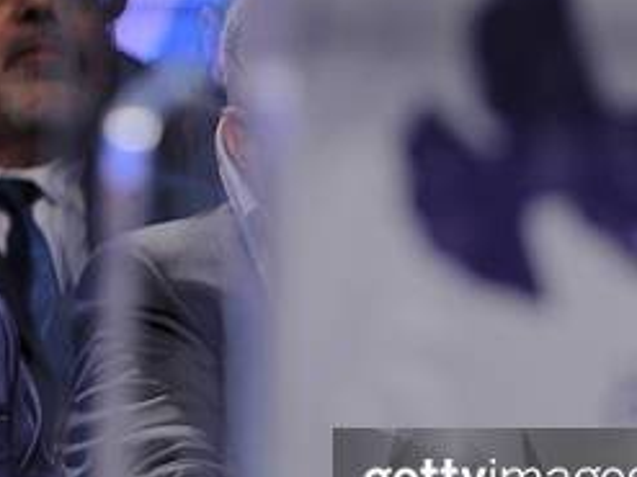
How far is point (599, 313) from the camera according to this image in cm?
449

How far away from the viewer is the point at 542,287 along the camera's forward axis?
4.44 meters

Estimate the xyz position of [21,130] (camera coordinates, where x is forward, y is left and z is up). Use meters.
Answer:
(5.74, 0.32, 0.12)

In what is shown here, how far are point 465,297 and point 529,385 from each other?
0.33 ft

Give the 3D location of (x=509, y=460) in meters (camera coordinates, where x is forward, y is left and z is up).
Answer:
(4.46, -0.16, -0.19)

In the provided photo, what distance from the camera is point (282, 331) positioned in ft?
14.4

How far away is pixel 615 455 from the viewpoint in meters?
4.48

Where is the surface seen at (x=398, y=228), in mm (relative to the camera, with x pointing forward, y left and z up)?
(4410, -67, 9)

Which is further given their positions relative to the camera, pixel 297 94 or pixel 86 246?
pixel 86 246

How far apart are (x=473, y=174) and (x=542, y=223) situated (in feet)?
0.27

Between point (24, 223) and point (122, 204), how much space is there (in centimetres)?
105

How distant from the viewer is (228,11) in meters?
4.39

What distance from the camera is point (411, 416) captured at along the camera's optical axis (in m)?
4.42

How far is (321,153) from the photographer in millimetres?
4366

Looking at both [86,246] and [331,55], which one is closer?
[331,55]

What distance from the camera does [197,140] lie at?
14.7 feet

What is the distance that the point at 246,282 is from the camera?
4418 mm

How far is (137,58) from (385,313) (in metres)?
0.38

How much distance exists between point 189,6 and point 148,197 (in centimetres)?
18

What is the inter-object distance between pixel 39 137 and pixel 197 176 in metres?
1.34
